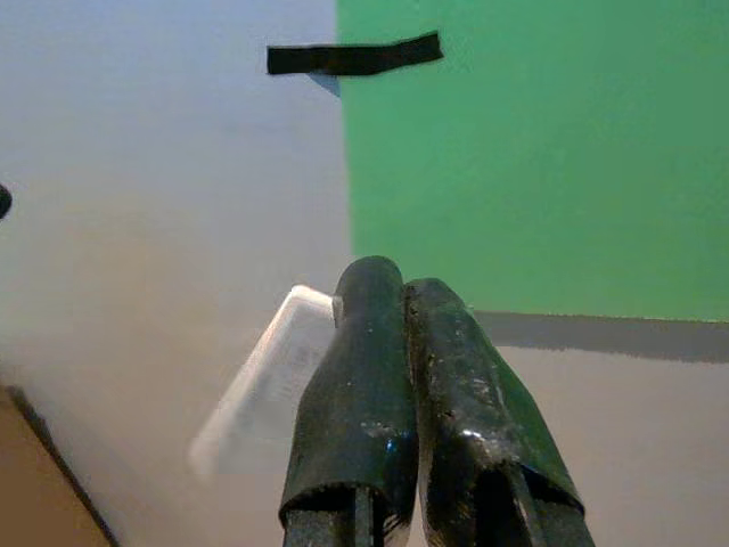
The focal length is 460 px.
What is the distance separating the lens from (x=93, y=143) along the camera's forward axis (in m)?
0.355

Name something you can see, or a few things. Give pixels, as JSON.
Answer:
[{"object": "pale flat tag", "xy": [265, 382]}]

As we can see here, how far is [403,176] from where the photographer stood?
313 mm

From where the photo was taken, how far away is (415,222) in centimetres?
32.9

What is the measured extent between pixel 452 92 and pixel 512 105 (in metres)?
0.037

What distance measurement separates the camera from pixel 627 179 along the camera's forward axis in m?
0.288

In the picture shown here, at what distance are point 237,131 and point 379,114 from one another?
0.340ft

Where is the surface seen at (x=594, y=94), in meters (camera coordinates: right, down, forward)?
(0.133, -0.101, 0.268)

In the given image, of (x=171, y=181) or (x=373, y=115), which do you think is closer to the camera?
(x=373, y=115)

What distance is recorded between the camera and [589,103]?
0.271 meters

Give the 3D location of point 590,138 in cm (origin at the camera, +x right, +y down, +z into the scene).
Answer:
(13.8, -7.9, 28.0)

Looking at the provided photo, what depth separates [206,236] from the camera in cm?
37.7

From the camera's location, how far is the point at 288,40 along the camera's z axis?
0.287 m

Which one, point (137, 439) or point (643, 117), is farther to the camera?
point (137, 439)

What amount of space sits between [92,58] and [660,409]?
506 millimetres

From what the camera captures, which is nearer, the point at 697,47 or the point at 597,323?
the point at 697,47

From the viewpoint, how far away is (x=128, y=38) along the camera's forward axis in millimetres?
308
